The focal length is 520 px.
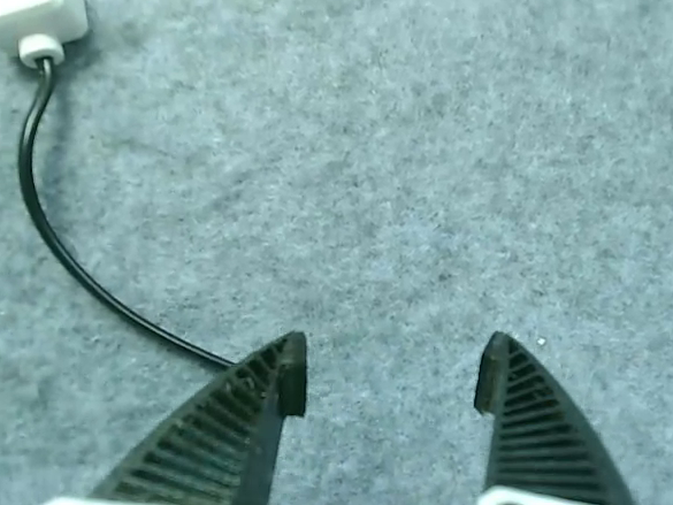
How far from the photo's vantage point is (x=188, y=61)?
0.166m

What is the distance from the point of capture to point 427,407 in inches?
5.81

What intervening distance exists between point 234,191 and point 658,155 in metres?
0.134

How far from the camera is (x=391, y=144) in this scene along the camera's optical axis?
0.531 feet

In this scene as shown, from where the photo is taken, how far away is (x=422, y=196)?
0.159m

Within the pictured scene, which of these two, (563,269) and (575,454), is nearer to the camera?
(575,454)

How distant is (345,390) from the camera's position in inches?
5.83

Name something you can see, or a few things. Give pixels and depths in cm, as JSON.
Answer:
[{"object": "grey desk", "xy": [449, 174], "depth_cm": 16.1}]

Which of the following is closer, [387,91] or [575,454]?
[575,454]

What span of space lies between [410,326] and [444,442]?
34 mm

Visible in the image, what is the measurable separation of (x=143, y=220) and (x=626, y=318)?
0.482 ft

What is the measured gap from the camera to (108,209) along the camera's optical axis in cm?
15.6

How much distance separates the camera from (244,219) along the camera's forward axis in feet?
0.513

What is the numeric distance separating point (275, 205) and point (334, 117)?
0.110ft

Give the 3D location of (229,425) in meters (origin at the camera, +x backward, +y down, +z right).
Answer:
(-0.091, 0.030, -0.019)

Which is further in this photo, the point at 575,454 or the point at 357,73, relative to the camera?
the point at 357,73

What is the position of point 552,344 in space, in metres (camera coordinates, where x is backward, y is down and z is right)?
(-0.152, 0.027, 0.063)

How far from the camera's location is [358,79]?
16.6cm
